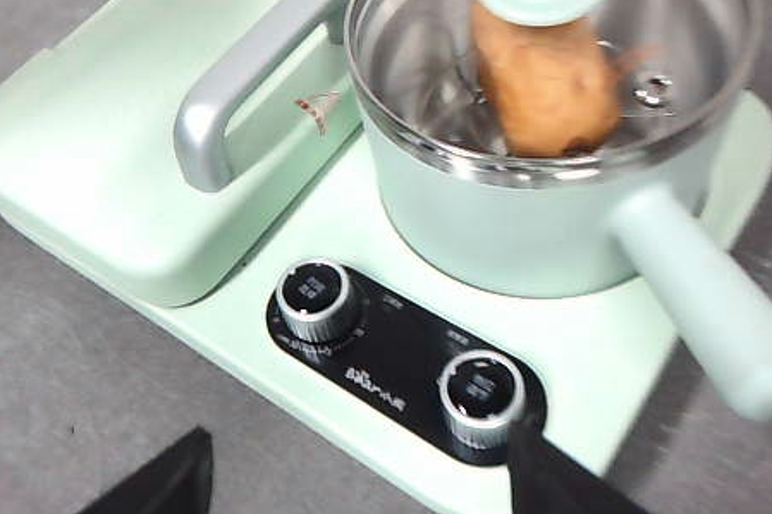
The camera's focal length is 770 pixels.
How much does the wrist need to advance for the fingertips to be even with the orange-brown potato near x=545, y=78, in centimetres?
20.2 centimetres
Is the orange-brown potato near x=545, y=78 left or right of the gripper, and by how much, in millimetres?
right by 73 millimetres
